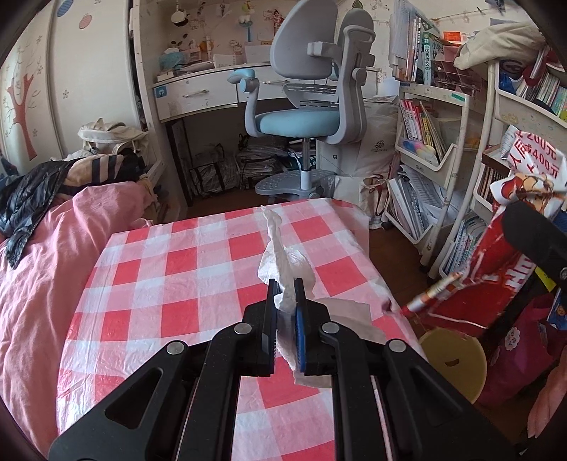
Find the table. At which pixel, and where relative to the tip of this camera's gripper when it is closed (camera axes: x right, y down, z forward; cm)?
(170, 284), offset (-16.8, 4.6, 16.3)

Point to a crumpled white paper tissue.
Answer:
[284,262]

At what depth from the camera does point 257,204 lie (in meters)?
1.296

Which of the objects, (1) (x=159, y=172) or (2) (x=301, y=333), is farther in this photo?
(1) (x=159, y=172)

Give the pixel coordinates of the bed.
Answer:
(39, 284)

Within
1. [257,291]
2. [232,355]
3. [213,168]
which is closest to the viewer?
[232,355]

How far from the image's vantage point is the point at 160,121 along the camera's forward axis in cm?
87.6

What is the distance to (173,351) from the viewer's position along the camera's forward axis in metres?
0.062

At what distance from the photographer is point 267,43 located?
1114 mm

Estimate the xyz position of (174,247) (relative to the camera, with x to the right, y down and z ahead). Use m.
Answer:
(-0.192, 0.030, 0.357)

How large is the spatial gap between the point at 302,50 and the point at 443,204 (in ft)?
2.200

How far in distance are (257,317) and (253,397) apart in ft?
0.501

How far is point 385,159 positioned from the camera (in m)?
0.838

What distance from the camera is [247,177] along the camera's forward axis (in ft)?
4.559

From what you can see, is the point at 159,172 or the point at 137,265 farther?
the point at 159,172

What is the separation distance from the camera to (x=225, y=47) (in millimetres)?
1074

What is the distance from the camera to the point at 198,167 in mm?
1279

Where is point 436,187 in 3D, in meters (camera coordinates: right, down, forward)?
(0.723, -0.201, 0.827)

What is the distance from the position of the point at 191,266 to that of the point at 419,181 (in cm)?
87.0

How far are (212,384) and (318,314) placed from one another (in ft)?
0.181
